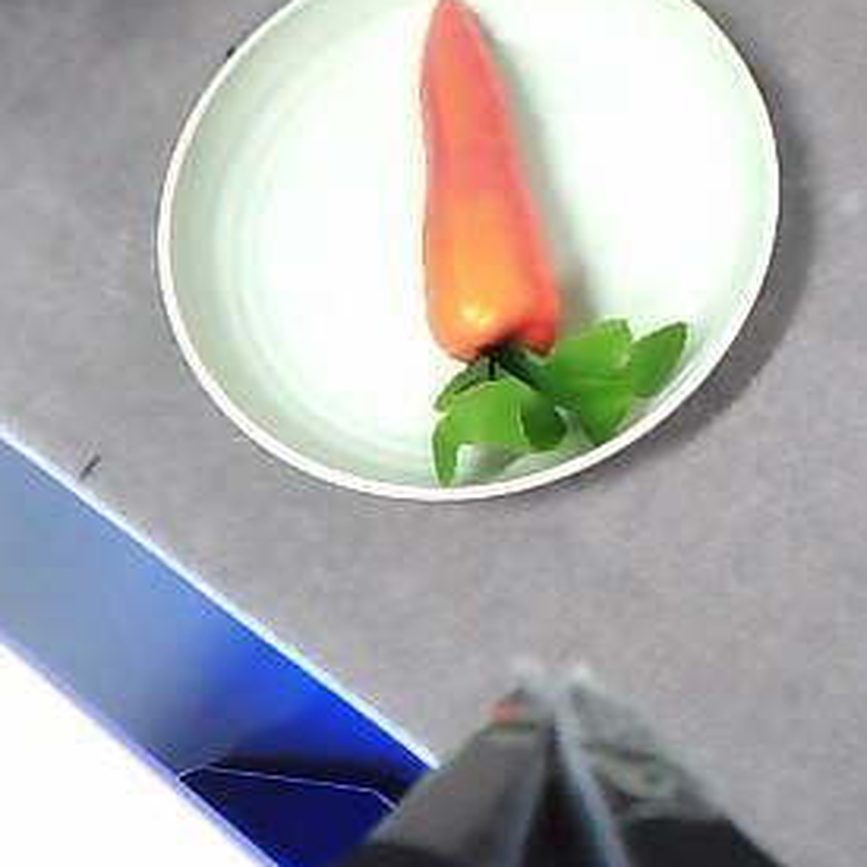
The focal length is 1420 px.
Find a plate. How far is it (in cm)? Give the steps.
Location: (294, 181)
Endpoints: (162, 217), (777, 217)
Span in pixels = 777 - 162 = 615 px
Actual span ≈ 19.9 cm
Depth = focal length × actual span / span in pixels = 1420 × 19.9 / 615 = 45.9 cm
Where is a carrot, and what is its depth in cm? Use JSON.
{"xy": [490, 285], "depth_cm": 42.0}
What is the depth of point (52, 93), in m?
0.514
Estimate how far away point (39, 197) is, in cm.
50.0
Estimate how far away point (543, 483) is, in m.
0.415
